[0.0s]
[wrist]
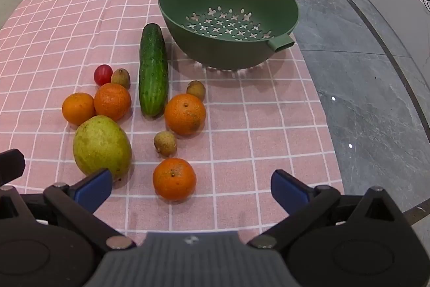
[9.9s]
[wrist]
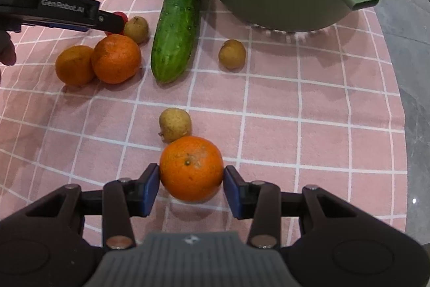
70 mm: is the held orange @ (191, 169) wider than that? nope
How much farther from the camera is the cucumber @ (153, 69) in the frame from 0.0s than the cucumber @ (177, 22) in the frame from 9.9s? 95 mm
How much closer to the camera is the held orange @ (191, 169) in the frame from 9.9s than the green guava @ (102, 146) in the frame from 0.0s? 93 mm
